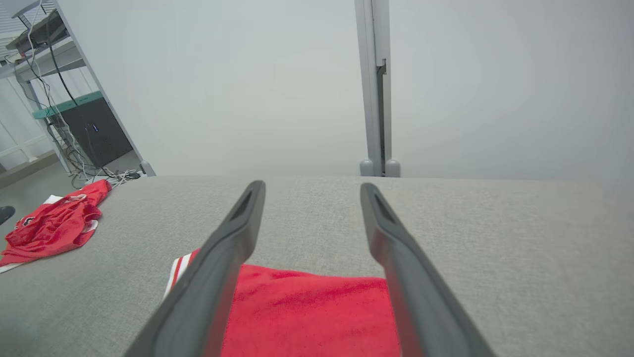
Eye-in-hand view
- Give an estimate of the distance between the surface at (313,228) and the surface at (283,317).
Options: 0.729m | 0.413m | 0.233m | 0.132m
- 0.132m
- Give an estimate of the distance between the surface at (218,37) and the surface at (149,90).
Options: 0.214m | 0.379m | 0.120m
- 0.379m
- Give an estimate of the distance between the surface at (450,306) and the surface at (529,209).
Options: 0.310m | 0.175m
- 0.310m
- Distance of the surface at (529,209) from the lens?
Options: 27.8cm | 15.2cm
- 27.8cm
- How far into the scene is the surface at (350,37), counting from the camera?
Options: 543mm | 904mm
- 543mm
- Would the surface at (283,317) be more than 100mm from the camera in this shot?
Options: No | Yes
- Yes
